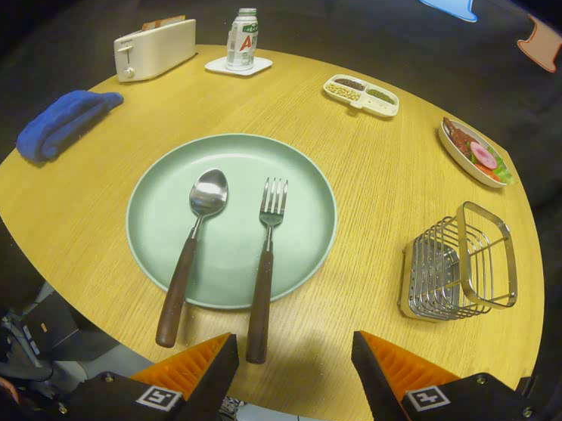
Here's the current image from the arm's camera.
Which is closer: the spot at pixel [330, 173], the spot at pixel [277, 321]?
The spot at pixel [277, 321]

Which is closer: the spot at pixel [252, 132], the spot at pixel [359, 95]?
The spot at pixel [252, 132]

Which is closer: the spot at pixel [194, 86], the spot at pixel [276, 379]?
The spot at pixel [276, 379]

